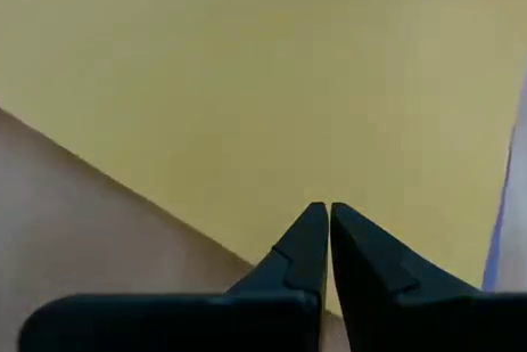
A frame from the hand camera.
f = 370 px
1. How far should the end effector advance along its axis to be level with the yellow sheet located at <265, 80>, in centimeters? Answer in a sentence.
Along where the gripper points, the separation between its tips and the yellow sheet located at <265, 80> is 5.7 centimeters.
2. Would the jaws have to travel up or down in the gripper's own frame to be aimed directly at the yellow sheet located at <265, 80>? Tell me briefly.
Shift up.
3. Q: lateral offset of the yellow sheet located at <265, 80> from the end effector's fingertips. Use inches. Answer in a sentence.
The sideways correction needed to align the end effector with the yellow sheet located at <265, 80> is 0.9 inches to the left.
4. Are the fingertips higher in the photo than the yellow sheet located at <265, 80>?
No.
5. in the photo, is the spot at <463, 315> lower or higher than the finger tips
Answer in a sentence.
In the photo, the spot at <463, 315> appears lower than the finger tips.
